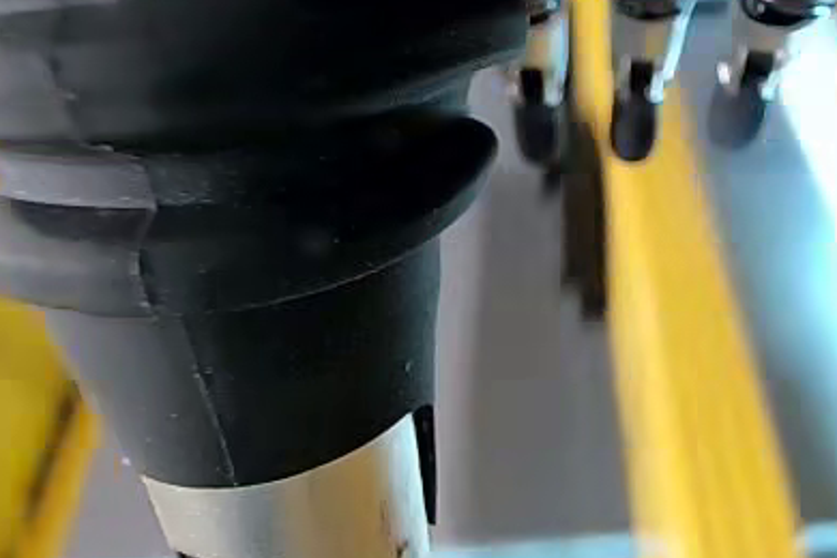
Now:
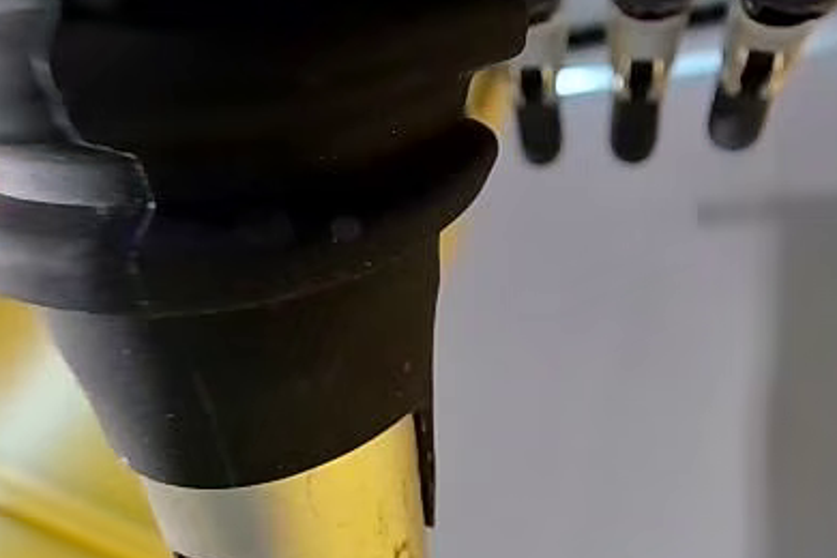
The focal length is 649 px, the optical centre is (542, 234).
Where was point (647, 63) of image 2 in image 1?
on the gripper
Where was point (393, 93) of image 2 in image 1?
on the gripper
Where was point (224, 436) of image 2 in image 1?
on the gripper
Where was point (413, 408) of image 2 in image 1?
on the gripper
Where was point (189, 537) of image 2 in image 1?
on the gripper
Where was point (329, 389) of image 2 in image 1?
on the gripper
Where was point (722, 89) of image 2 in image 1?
on the gripper
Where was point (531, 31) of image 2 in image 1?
on the gripper
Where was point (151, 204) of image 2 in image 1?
on the gripper
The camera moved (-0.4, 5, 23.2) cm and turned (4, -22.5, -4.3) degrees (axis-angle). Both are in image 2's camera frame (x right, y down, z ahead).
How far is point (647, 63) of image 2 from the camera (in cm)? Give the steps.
Same point in image 1: it moves with the camera, so can't triangulate
Estimated depth ≈ 16.8 cm
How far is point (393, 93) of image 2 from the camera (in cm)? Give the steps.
Same point in image 1: it moves with the camera, so can't triangulate
Estimated depth ≈ 6.4 cm
